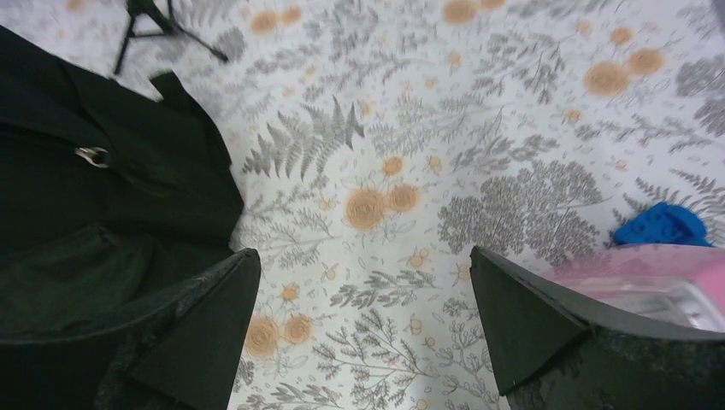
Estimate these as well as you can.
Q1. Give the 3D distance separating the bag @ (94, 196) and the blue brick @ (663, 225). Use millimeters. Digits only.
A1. 469

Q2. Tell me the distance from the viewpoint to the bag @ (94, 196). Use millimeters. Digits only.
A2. 294

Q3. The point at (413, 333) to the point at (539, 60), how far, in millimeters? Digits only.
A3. 318

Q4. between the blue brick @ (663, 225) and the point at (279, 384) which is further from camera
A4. point at (279, 384)

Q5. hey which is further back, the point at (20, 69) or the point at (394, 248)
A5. point at (394, 248)

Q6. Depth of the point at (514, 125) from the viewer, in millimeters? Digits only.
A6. 384

